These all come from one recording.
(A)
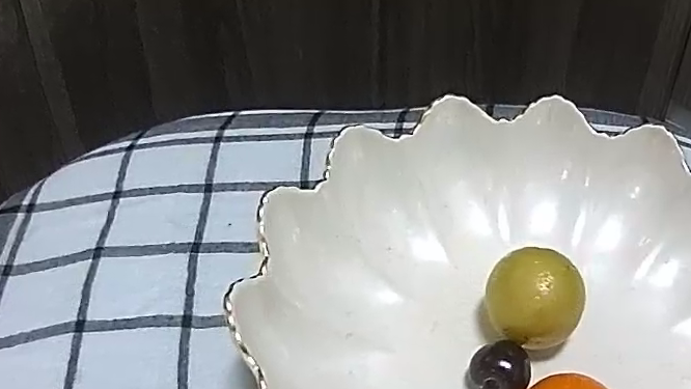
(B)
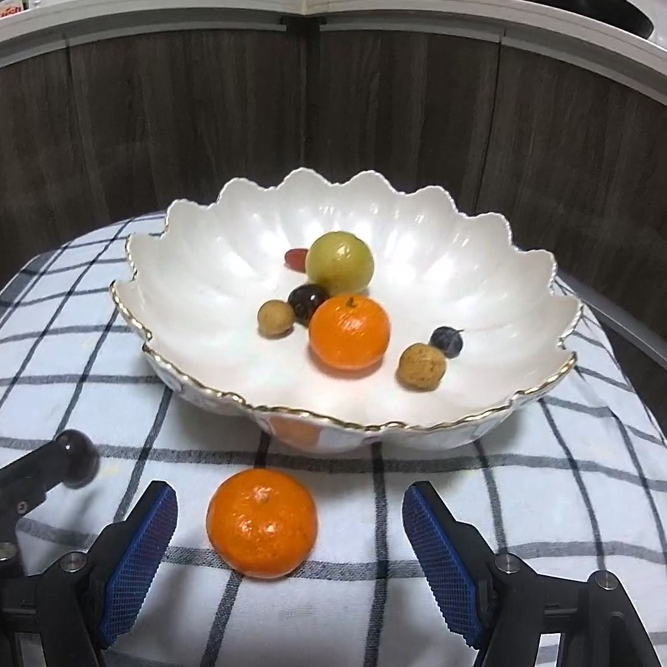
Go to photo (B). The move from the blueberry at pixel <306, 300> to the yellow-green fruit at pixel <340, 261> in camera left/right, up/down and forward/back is 2 cm to the right, 3 cm up and 0 cm forward.
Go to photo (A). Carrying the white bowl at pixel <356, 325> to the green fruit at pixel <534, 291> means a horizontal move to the right in the frame.
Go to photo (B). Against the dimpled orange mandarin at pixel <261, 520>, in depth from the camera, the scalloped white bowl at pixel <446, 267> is farther.
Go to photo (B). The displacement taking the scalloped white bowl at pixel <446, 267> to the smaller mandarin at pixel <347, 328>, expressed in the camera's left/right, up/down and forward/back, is 10 cm to the left, 6 cm down and 8 cm back.
